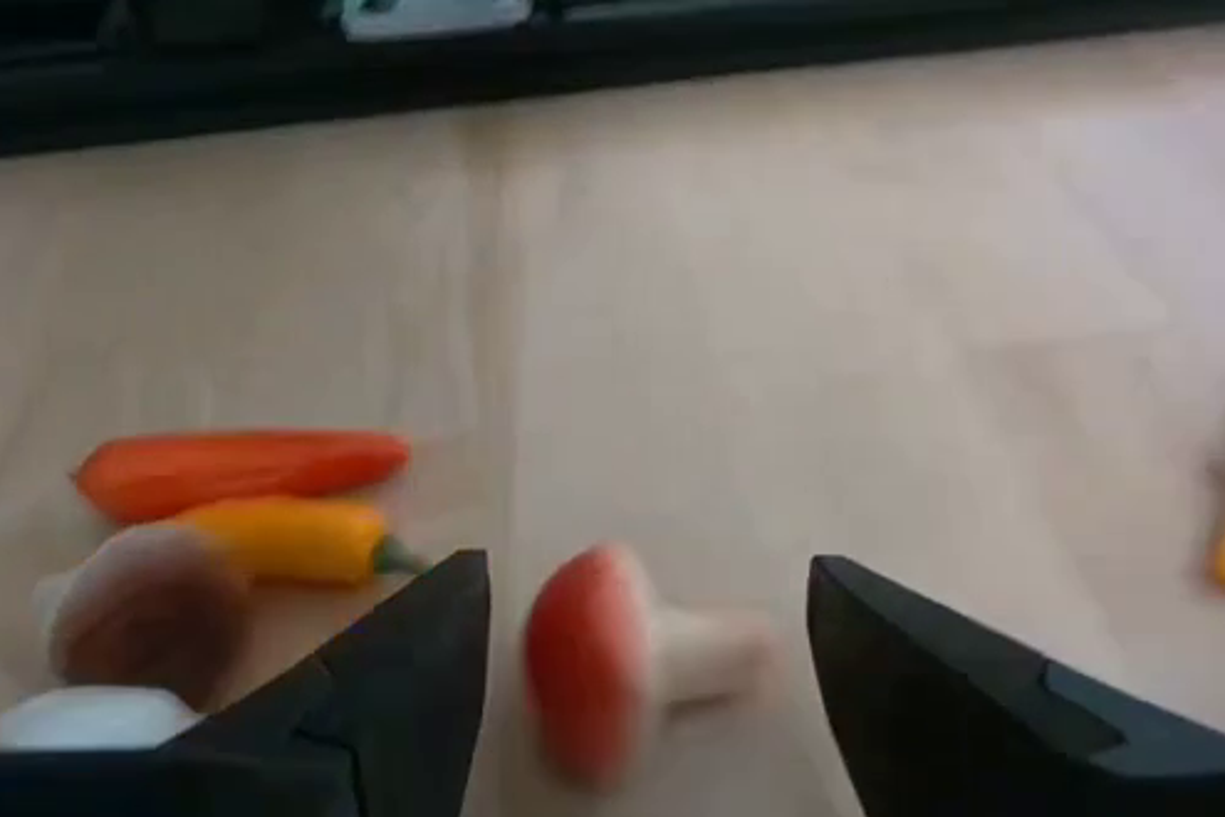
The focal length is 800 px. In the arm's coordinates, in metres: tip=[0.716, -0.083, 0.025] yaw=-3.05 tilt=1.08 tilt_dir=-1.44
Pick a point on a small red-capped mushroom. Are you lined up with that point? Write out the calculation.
Small red-capped mushroom: pixel (610, 657)
Going straight down, the gripper lands at: (655, 584)
Gap right in the image ≈ -0.006 m
Gap up in the image ≈ -0.012 m
Image right, in the arm's axes = (cos(yaw), sin(yaw)) = (cos(-3.05), sin(-3.05)) = (-0.996, -0.091)
Image up, in the arm's axes = (-sin(yaw), cos(yaw)) = (0.091, -0.996)
Move = gap right × image right + gap up × image up = -0.006 × (-0.996, -0.091) + (-0.012) × (0.091, -0.996) = (0.005, 0.012) m
New position = tip + move = (0.716, -0.083) + (0.005, 0.012) = (0.721, -0.071) m
Distance to move = √(0.005² + 0.012²) = 0.013 m
Lined up (within 0.02 m)? 0.013 < 0.02, so yes
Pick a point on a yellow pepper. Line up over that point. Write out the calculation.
Yellow pepper: pixel (288, 536)
Going straight down, the gripper lands at: (655, 584)
Gap right in the image ≈ -0.055 m
Gap up in the image ≈ 0.013 m
Image right, in the arm's axes = (cos(yaw), sin(yaw)) = (cos(-3.05), sin(-3.05)) = (-0.996, -0.091)
Image up, in the arm's axes = (-sin(yaw), cos(yaw)) = (0.091, -0.996)
Move = gap right × image right + gap up × image up = -0.055 × (-0.996, -0.091) + 0.013 × (0.091, -0.996) = (0.056, -0.008) m
New position = tip + move = (0.716, -0.083) + (0.056, -0.008) = (0.772, -0.091) m
Distance to move = √(0.056² + (-0.008)²) = 0.057 m
Lined up before the move (within 0.02 m)? 0.057 ≥ 0.02, so no
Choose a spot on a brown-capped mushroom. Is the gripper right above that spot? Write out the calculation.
Brown-capped mushroom: pixel (139, 607)
Going straight down, the gripper lands at: (655, 584)
Gap right in the image ≈ -0.068 m
Gap up in the image ≈ -0.005 m
Image right, in the arm's axes = (cos(yaw), sin(yaw)) = (cos(-3.05), sin(-3.05)) = (-0.996, -0.091)
Image up, in the arm's axes = (-sin(yaw), cos(yaw)) = (0.091, -0.996)
Move = gap right × image right + gap up × image up = -0.068 × (-0.996, -0.091) + (-0.005) × (0.091, -0.996) = (0.067, 0.011) m
New position = tip + move = (0.716, -0.083) + (0.067, 0.011) = (0.783, -0.072) m
Distance to move = √(0.067² + 0.011²) = 0.068 m
Lined up (within 0.02 m)? 0.068 ≥ 0.02, so no
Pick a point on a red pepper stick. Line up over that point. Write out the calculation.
Red pepper stick: pixel (238, 466)
Going straight down, the gripper lands at: (655, 584)
Gap right in the image ≈ -0.066 m
Gap up in the image ≈ 0.025 m
Image right, in the arm's axes = (cos(yaw), sin(yaw)) = (cos(-3.05), sin(-3.05)) = (-0.996, -0.091)
Image up, in the arm's axes = (-sin(yaw), cos(yaw)) = (0.091, -0.996)
Move = gap right × image right + gap up × image up = -0.066 × (-0.996, -0.091) + 0.025 × (0.091, -0.996) = (0.068, -0.019) m
New position = tip + move = (0.716, -0.083) + (0.068, -0.019) = (0.784, -0.102) m
Distance to move = √(0.068² + (-0.019)²) = 0.071 m
Lined up before the move (within 0.02 m)? 0.071 ≥ 0.02, so no
